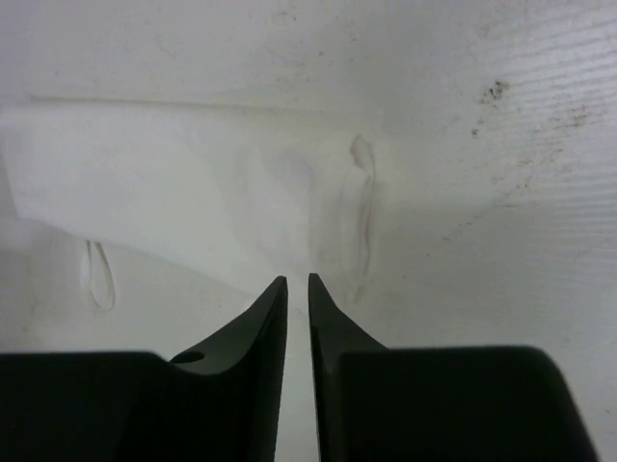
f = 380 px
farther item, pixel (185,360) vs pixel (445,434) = pixel (185,360)
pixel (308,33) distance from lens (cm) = 19
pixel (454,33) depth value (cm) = 16
